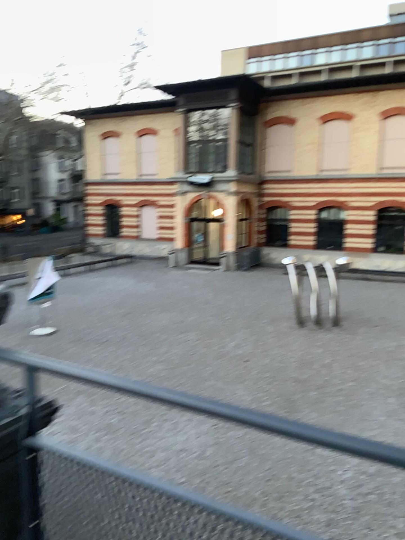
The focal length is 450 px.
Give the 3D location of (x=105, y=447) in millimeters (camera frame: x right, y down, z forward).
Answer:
(-241, 459, 1115)

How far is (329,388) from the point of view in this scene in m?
0.90

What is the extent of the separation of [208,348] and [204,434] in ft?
0.77

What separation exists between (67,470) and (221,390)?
0.46m

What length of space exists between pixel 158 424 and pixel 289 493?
1.04 ft

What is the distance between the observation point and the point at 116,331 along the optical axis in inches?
50.7

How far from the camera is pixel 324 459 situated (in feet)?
2.62

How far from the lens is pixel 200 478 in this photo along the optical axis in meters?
0.97

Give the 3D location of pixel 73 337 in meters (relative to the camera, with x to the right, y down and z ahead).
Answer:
(-0.36, 0.20, 1.24)

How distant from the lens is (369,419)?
0.79m

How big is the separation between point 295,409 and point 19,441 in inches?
35.0

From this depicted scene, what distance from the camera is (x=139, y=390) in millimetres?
955

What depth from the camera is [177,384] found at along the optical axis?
0.96 meters

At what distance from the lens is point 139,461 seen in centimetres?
105

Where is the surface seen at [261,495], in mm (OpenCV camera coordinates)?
(119, 461, 887)

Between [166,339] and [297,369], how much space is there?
1.20ft

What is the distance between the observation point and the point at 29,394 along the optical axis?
1376 mm
